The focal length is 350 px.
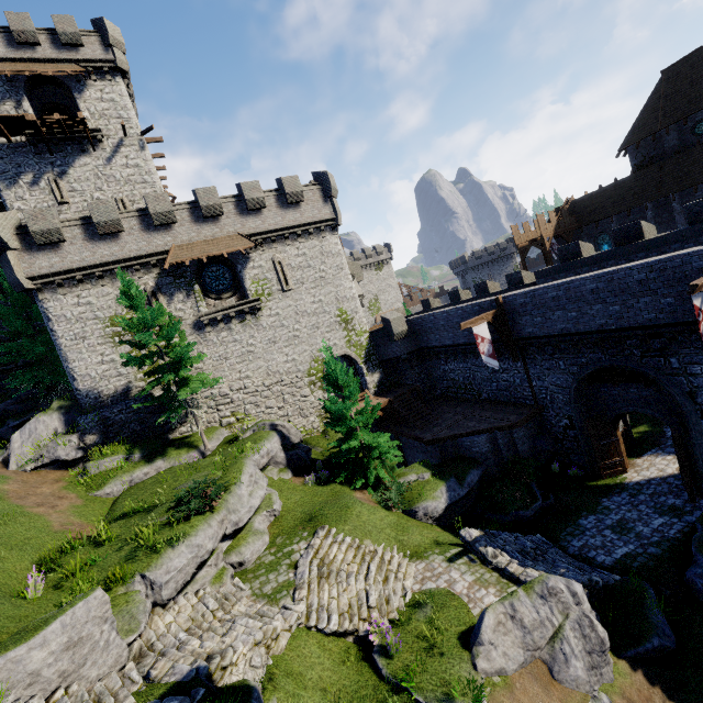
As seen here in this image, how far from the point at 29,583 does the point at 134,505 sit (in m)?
5.26

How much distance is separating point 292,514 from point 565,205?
43859 mm

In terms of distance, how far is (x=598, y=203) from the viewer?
37.3 m

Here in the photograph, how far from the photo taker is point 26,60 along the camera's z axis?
2409 cm

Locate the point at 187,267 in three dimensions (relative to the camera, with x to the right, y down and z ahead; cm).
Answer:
(-1029, -527, 2203)

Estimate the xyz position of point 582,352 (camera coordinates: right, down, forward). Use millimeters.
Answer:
(11820, 28, 17969)

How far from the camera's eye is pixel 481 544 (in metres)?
13.5

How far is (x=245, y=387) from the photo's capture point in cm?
2389

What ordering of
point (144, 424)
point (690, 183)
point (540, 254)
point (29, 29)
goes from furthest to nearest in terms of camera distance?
1. point (540, 254)
2. point (690, 183)
3. point (29, 29)
4. point (144, 424)

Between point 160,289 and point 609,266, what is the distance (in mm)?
25998

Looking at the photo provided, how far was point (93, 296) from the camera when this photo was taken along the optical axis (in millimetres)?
20906

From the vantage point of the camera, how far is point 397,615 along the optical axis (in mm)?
11211

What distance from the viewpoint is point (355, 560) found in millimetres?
13211

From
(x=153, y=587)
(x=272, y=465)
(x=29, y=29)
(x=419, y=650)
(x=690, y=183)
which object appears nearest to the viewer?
(x=419, y=650)

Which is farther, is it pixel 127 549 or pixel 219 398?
pixel 219 398

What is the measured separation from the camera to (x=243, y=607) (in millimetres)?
11133

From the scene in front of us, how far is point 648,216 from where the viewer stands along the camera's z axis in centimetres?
3325

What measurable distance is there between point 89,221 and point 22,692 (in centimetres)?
2163

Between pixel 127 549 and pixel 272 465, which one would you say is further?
pixel 272 465

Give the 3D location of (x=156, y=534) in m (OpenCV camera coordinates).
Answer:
(-6.91, 6.48, 12.45)

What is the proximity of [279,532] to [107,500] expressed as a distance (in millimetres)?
8677

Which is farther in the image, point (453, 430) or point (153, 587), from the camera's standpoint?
point (453, 430)

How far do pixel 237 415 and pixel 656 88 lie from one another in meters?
48.6
